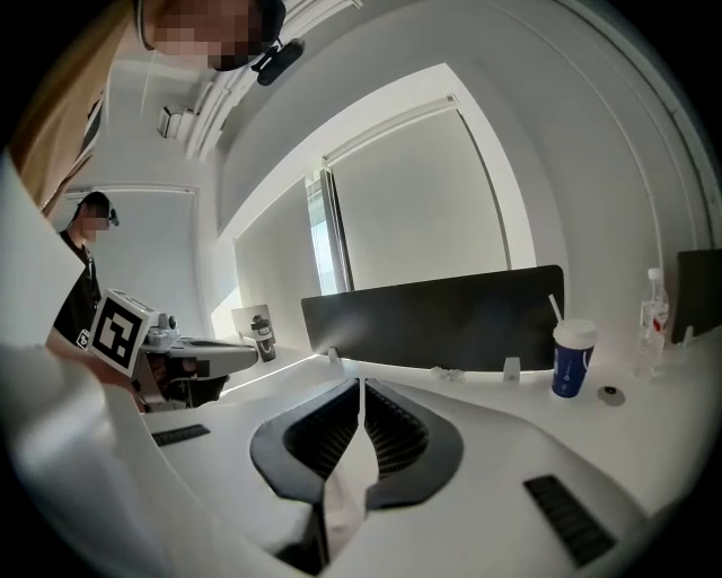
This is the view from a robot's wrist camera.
camera distance difference pixel (x=273, y=355) vs pixel (x=505, y=245) - 23 cm
pixel (x=482, y=333) camera distance - 34 cm
pixel (x=320, y=286) → pixel (x=345, y=317) length - 41 cm
Distance (pixel (x=505, y=245), pixel (x=358, y=322)) - 60 cm
real distance pixel (x=482, y=333) to pixel (x=379, y=154) - 85 cm
pixel (x=345, y=317) depth estimate - 56 cm
